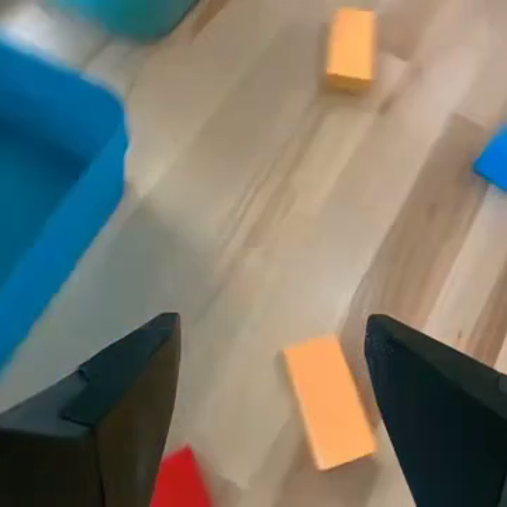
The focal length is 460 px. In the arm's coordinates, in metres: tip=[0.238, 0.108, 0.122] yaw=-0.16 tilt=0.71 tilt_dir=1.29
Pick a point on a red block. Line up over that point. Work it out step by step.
Red block: at (180, 478)
Going straight down, the gripper lands at: (233, 386)
Gap right in the image ~ -0.025 m
Gap up in the image ~ -0.044 m
Image right, in the arm's axes = (cos(yaw), sin(yaw)) = (cos(-0.16), sin(-0.16)) = (0.987, -0.159)
Image up, in the arm's axes = (-sin(yaw), cos(yaw)) = (0.159, 0.987)
Move = gap right * image right + gap up * image up = -0.025 * (0.987, -0.159) + (-0.044) * (0.159, 0.987) = (-0.032, -0.039) m
Target = tip + move = (0.238, 0.108) + (-0.032, -0.039) = (0.206, 0.069) m
Length of the move = sqrt((-0.032)**2 + (-0.039)**2) = 0.050 m
Lined up already (within 0.02 m)? 0.050 >= 0.02, so no
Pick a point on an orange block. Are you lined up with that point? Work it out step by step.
Orange block: at (328, 402)
Going straight down, the gripper lands at: (233, 386)
Gap right in the image ~ 0.048 m
Gap up in the image ~ -0.008 m
Image right, in the arm's axes = (cos(yaw), sin(yaw)) = (cos(-0.16), sin(-0.16)) = (0.987, -0.159)
Image up, in the arm's axes = (-sin(yaw), cos(yaw)) = (0.159, 0.987)
Move = gap right * image right + gap up * image up = 0.048 * (0.987, -0.159) + (-0.008) * (0.159, 0.987) = (0.046, -0.016) m
Target = tip + move = (0.238, 0.108) + (0.046, -0.016) = (0.284, 0.092) m
Length of the move = sqrt(0.046**2 + (-0.016)**2) = 0.049 m
Lined up (within 0.02 m)? 0.049 >= 0.02, so no
